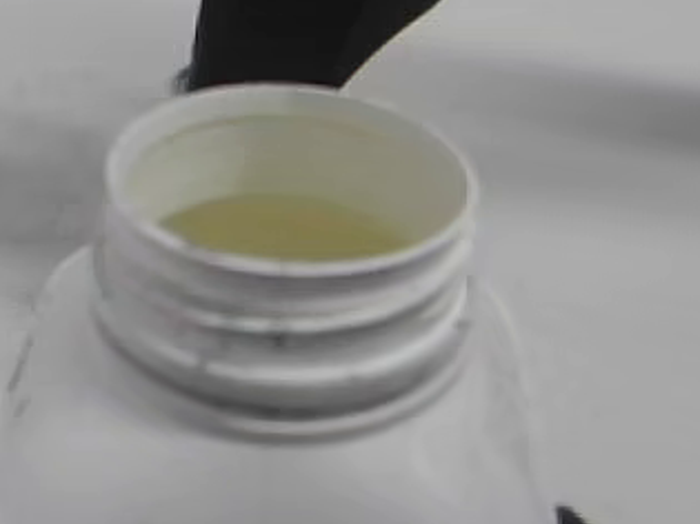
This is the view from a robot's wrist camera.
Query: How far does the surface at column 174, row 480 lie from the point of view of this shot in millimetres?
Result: 95 mm
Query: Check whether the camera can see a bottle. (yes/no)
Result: yes
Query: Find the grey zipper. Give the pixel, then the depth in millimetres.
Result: not visible
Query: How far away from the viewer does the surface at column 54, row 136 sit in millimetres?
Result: 342 mm
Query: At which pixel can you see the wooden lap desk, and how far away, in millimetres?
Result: not in this picture
